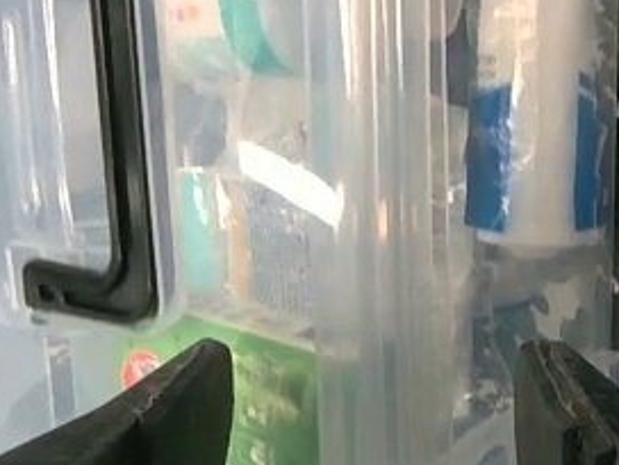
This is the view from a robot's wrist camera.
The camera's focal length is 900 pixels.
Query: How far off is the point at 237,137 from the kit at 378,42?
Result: about 3.2 cm
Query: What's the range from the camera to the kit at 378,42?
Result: about 13.4 cm
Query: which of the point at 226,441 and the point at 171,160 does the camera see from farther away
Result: the point at 171,160
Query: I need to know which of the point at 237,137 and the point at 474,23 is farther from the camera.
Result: the point at 474,23
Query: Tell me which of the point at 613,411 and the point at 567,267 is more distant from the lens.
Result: the point at 567,267
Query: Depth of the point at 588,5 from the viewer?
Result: about 22.2 cm
